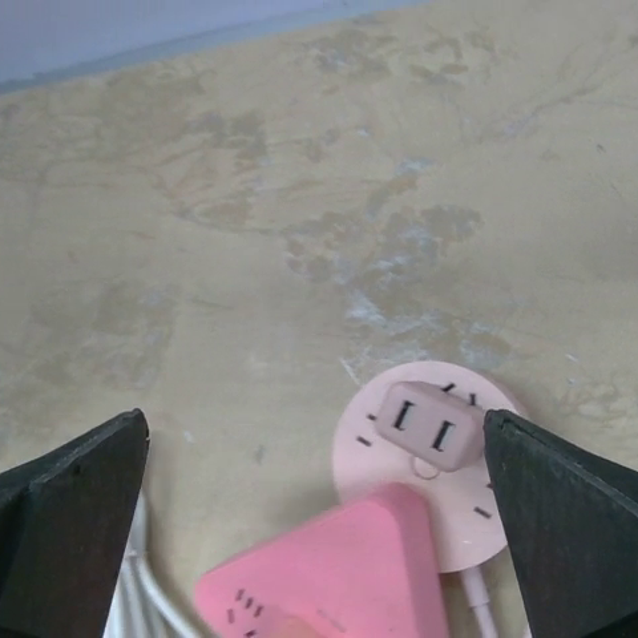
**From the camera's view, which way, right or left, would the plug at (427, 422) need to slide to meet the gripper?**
Left.

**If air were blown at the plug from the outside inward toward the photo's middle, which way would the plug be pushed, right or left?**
Left.

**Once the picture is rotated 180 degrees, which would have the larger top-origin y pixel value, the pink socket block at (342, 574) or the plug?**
The plug.

